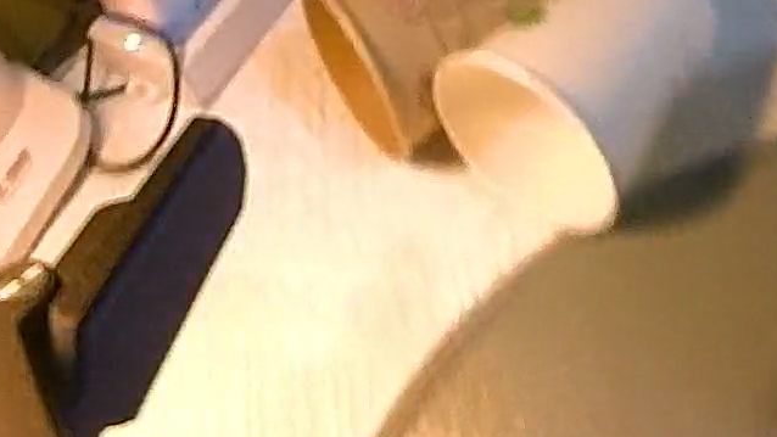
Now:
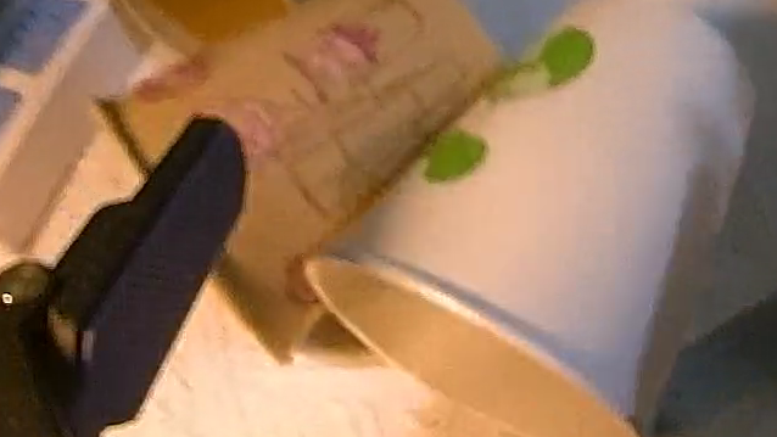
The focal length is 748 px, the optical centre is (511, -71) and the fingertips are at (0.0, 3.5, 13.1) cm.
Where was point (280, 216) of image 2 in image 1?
[422, 49]
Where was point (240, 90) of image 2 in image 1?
out of view
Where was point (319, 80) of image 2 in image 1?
out of view
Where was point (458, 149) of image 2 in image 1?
[532, 13]
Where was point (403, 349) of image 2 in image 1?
[480, 151]
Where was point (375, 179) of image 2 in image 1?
[480, 34]
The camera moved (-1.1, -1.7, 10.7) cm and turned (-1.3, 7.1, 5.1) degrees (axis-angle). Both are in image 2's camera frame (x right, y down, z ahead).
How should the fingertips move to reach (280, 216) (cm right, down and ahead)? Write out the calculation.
Match in image 1: (422, 49)
Lens distortion: too large to triangulate
Depth by eye ~ 13.1 cm
Right of the camera ~ -4.4 cm
Down from the camera ~ 5.5 cm
From the fingertips = (right, down, depth) - fingertips = (-4.4, 5.5, 13.1) - (0.0, 3.5, 13.1) = (-4.4, 2.0, 0.0) cm
Is that point where the fingertips would close? no
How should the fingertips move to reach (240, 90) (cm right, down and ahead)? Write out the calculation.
Match in image 1: out of view, so can't triangulate
Depth by eye ~ 14.0 cm
Right of the camera ~ -5.4 cm
Down from the camera ~ 3.2 cm
From the fingertips = (right, down, depth) - fingertips = (-5.4, 3.2, 14.0) - (0.0, 3.5, 13.1) = (-5.4, -0.3, 0.9) cm
Is that point where the fingertips would close? no
